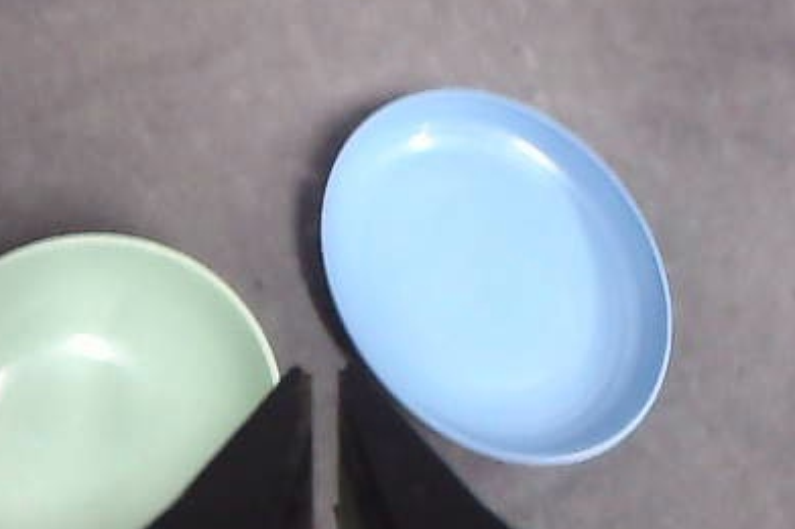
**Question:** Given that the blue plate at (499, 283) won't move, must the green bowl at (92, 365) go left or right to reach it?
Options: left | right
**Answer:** right

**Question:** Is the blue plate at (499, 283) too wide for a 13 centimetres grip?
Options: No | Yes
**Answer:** Yes

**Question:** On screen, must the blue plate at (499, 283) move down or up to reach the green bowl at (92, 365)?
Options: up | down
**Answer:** down

